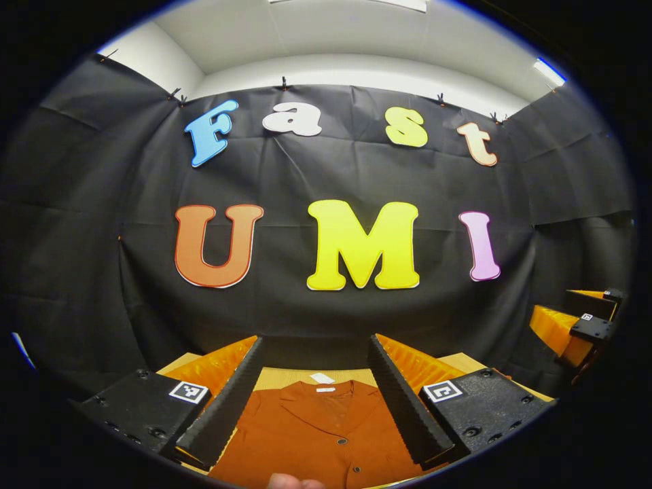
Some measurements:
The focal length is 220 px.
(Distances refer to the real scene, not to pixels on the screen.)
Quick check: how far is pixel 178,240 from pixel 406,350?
75 centimetres
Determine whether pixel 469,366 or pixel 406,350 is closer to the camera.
pixel 406,350
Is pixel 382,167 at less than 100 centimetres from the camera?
yes
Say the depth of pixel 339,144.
69 centimetres
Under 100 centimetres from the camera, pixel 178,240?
yes
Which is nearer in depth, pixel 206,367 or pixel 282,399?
pixel 206,367
